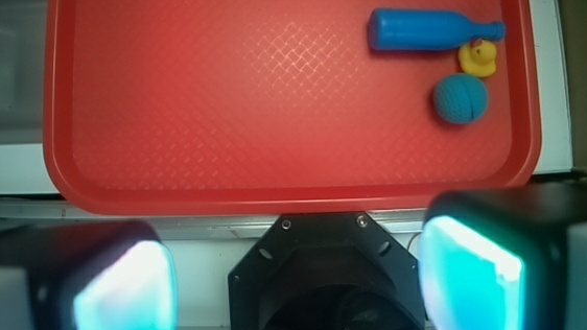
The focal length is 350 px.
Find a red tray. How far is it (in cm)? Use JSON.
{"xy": [233, 94], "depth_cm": 29.3}
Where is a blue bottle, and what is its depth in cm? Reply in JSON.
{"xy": [425, 29], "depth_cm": 27.1}
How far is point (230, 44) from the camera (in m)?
0.29
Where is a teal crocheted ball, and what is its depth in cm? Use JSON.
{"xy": [459, 96], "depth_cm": 25.8}
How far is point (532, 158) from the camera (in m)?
0.28
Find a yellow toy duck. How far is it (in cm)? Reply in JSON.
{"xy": [479, 59], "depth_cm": 27.6}
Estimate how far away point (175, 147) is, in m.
0.29
